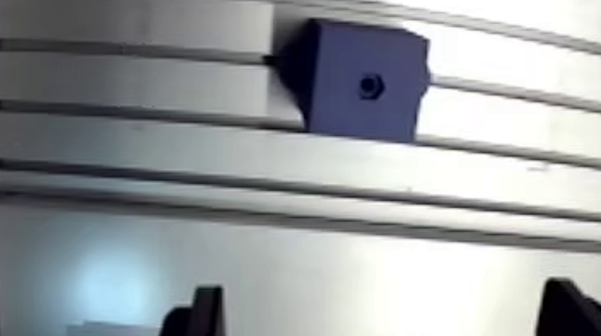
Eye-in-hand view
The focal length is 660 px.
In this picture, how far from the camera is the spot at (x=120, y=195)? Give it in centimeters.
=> 51.9
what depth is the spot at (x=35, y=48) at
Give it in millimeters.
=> 480
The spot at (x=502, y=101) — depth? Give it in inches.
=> 20.4
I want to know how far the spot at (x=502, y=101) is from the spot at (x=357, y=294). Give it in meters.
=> 0.203
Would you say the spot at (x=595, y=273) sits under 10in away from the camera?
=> no
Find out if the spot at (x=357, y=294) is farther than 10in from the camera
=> yes
